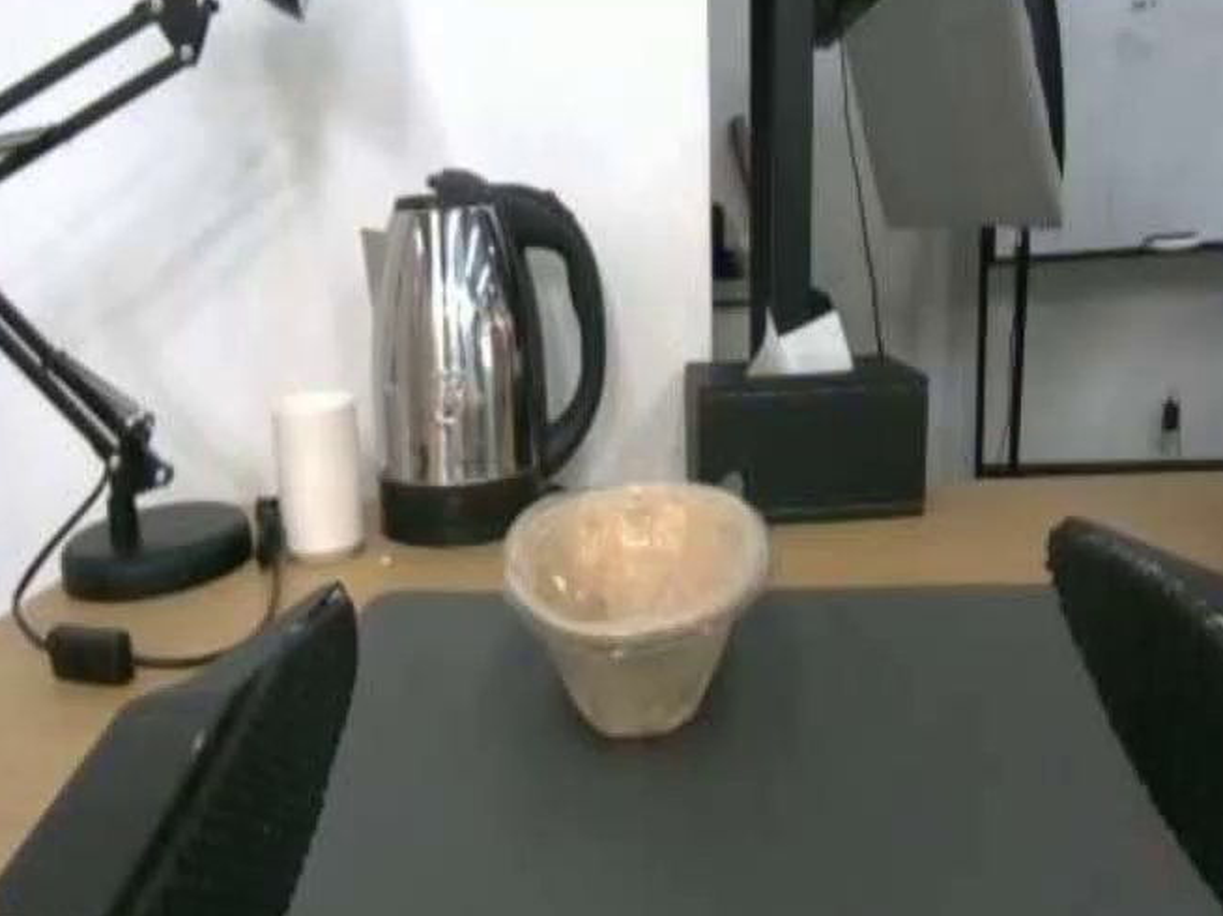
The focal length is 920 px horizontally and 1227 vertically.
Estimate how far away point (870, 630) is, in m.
0.585
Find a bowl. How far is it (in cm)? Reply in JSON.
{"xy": [633, 582], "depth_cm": 57.7}
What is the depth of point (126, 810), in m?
0.084
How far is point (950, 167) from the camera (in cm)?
188.2
